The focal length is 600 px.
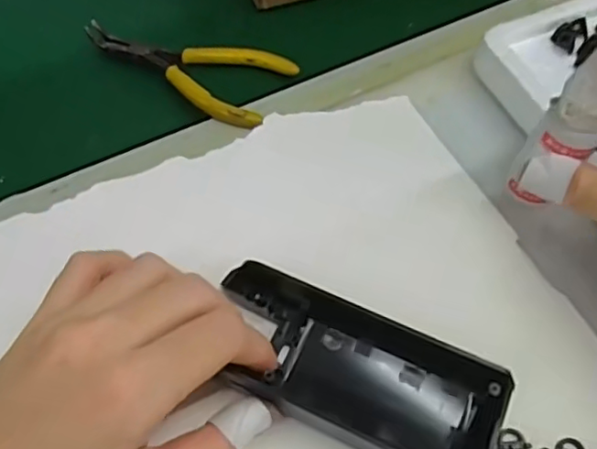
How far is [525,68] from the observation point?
0.302 metres

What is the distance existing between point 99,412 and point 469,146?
217 millimetres

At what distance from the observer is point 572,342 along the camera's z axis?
0.249 meters

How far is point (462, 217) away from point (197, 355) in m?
0.150

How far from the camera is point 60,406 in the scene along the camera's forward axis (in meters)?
0.158

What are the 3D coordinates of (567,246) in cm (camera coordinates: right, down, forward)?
(11.6, 1.0, 27.5)

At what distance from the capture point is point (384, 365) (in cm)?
23.4

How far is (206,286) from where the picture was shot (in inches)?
7.86

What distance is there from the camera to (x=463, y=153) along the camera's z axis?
0.299 meters

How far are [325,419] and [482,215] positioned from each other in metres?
0.118

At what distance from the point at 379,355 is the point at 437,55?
178 millimetres

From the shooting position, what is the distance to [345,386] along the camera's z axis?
0.230 m

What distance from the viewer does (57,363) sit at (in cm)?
16.4

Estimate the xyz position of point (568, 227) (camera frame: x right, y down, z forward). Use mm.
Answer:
(120, 2, 283)

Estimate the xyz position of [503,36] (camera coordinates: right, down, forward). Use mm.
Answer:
(99, -92, 314)

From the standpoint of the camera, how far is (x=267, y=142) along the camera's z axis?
284 millimetres

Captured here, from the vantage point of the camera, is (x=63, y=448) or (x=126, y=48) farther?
(x=126, y=48)

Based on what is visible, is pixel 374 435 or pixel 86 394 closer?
pixel 86 394

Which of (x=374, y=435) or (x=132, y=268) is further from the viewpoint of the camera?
(x=374, y=435)

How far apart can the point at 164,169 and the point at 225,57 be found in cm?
9.7

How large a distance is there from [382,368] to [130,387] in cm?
10.7

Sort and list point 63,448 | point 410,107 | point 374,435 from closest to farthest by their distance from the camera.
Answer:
point 63,448
point 374,435
point 410,107

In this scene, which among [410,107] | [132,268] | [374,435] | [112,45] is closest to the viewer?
[132,268]
